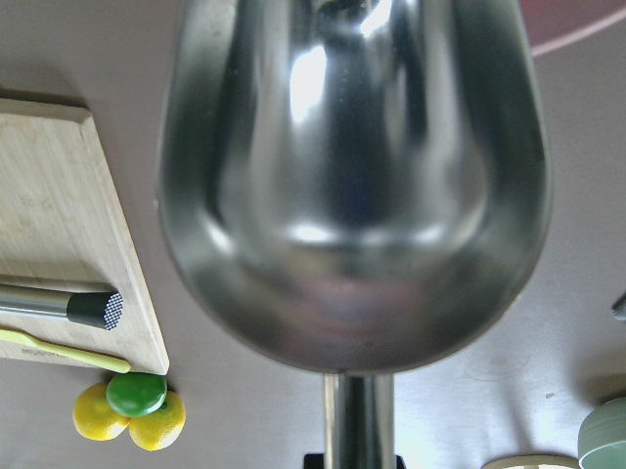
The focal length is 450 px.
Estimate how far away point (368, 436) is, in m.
0.107
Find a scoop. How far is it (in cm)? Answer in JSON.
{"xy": [355, 190], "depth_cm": 11.4}
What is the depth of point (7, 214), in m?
0.327
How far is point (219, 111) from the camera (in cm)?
12.3
